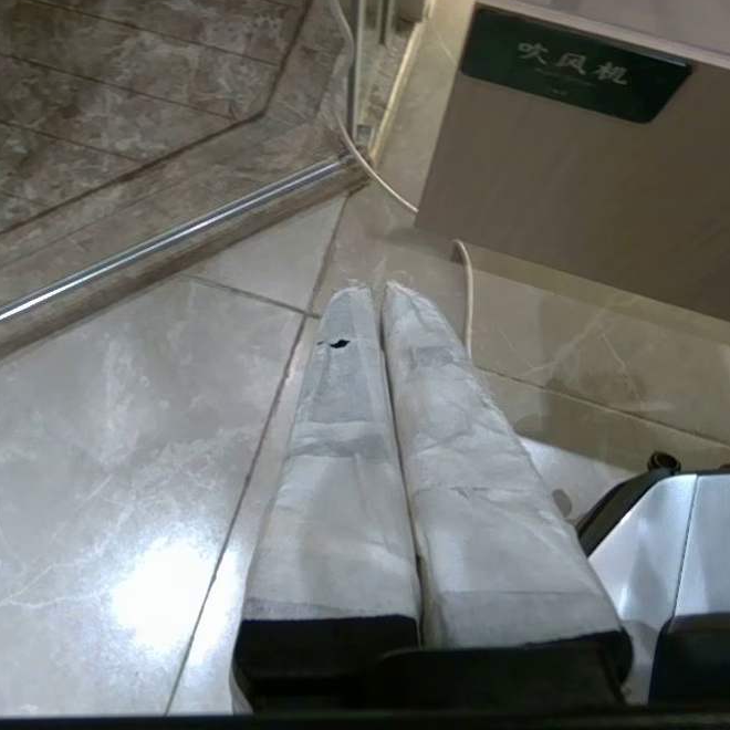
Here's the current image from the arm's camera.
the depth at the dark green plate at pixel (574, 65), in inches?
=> Roughly 12.5 inches.
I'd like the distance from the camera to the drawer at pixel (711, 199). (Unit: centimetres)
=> Maybe 38.0 centimetres.
